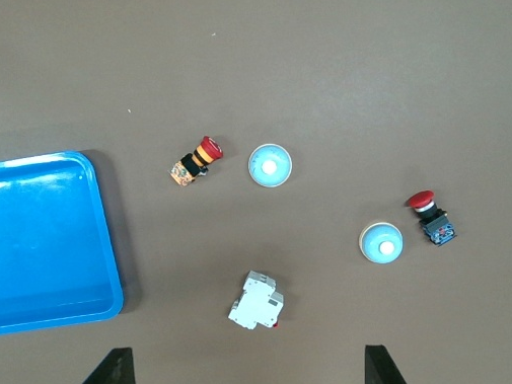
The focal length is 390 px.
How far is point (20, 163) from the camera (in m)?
0.561
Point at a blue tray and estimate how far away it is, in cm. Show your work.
Location: (32, 265)
Edge pixels: (13, 160), (37, 329)
Span in the image = √((37 − 13)² + (329 − 160)²) = 171 px
True span ≈ 26.3 cm
Distance = focal length × true span / span in the image = 390 × 26.3 / 171 = 60.0 cm
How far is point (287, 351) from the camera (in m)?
0.640
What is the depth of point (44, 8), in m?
0.560
